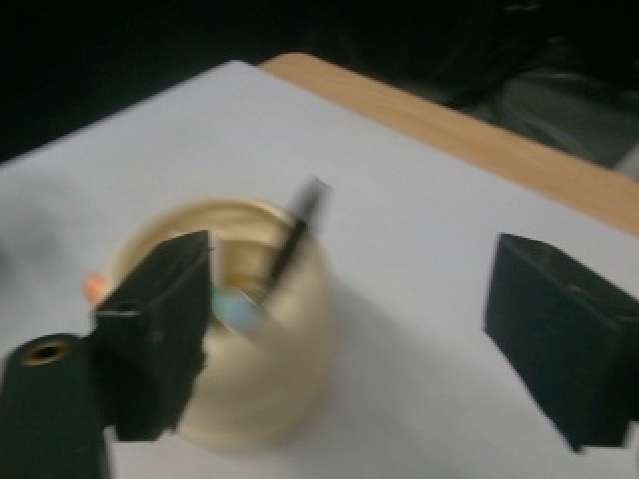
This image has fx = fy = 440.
### What's the camera depth reading for the blurred holder at (234, 338)? In centimeters, please. Round it. Leave out the unit.
16

### Is the spot at pixel (314, 42) less than 100 centimeters out from the lens? Reply YES or NO.
NO.

### Give me the range from the camera to the spot at pixel (444, 20). In centimeters, please. Round it. Leave out the unit.
133

### What's the as-the-crow-flies distance from the spot at pixel (314, 42) to the blurred holder at (234, 338)? In centimeters, please. Round it. Leave out the unit.
152

### How much distance separates the camera from the spot at pixel (170, 272)? In centimeters, please. Round it. Leave out the unit.
8

### Depth order question: does the spot at pixel (440, 448) come after the spot at pixel (132, 68) going away from the camera? Reply YES or NO.
NO.

